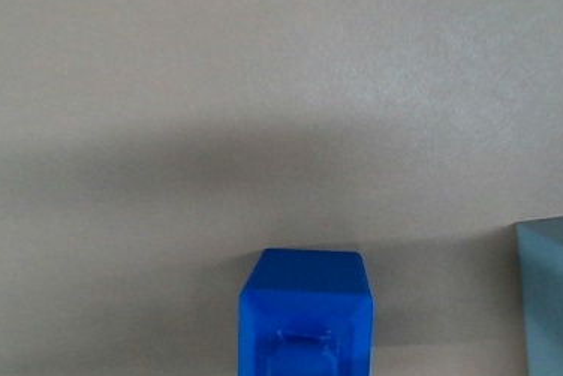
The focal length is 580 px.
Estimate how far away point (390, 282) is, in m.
0.26
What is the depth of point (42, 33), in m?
0.25
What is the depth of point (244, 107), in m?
0.25
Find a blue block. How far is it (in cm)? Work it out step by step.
Location: (304, 339)
Opposite edges: (239, 331), (371, 336)
Size in pixels = √((371 − 239)² + (336 − 331)²) = 132 px
Actual size ≈ 4.4 cm
Distance from the camera = focal length × actual size ÷ size in pixels = 580 × 4.4 ÷ 132 = 19.3 cm
